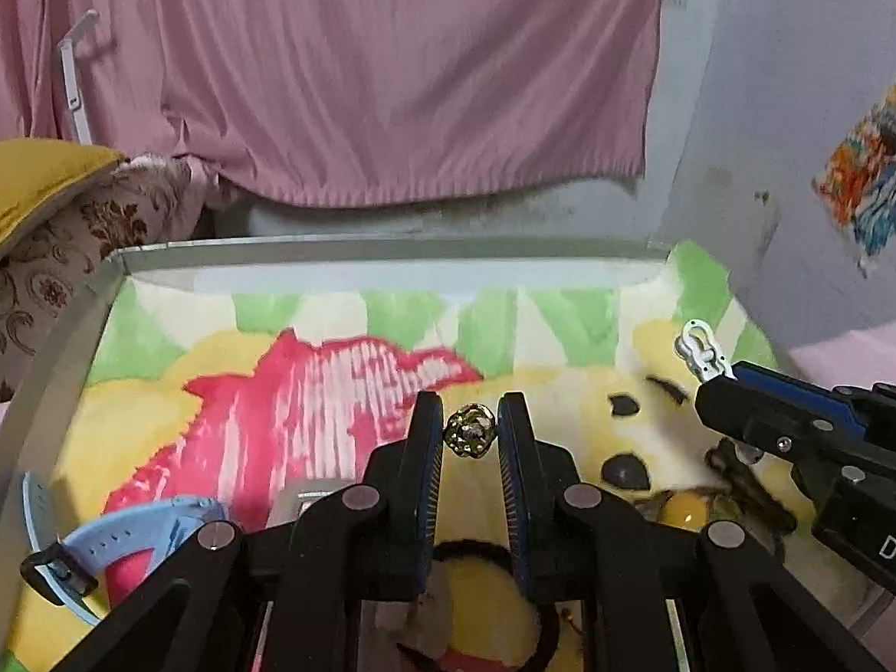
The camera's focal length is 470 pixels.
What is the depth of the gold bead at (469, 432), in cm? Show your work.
True span ≈ 1.5 cm
Endpoints: (469, 404), (469, 457)
Span in the image = 457 − 404 = 53 px
Depth = focal length × true span / span in the image = 470 × 1.5 / 53 = 13.3 cm
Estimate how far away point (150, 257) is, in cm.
21.8
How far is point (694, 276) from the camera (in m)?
0.269
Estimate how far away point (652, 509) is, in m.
0.162
